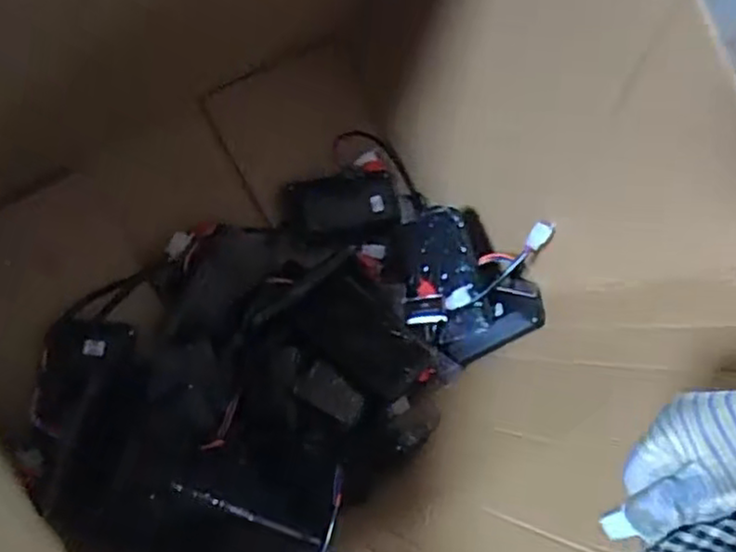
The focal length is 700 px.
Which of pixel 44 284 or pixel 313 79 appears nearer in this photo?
pixel 44 284

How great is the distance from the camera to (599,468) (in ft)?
1.870

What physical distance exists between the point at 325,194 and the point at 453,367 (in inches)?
11.70

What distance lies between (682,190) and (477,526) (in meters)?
0.692

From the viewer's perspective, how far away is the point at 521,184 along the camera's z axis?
3.537 ft

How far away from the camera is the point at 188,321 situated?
852 millimetres

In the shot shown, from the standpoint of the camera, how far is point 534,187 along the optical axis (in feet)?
3.552

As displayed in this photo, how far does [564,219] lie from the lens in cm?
111.7

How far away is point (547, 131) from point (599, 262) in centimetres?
27.6

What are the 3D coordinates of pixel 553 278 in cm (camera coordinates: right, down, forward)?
(24.3, 0.3, 91.1)

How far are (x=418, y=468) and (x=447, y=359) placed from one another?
169 mm

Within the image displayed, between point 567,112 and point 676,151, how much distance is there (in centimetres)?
17.9

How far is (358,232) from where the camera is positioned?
0.966 m

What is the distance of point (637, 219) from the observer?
3.600 ft

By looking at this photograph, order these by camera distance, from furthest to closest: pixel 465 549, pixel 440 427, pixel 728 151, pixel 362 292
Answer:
1. pixel 728 151
2. pixel 362 292
3. pixel 440 427
4. pixel 465 549

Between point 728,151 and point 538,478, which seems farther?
point 728,151

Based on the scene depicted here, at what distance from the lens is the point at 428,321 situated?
34.11 inches

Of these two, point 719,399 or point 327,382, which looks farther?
point 327,382

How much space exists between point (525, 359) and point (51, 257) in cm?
58.4

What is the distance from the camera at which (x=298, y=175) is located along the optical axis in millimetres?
1113

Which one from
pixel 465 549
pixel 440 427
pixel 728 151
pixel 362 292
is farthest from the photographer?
pixel 728 151

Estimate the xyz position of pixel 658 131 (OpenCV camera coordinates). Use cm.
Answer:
(40.9, -20.4, 98.0)

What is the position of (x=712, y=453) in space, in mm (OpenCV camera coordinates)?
(179, 93, 363)
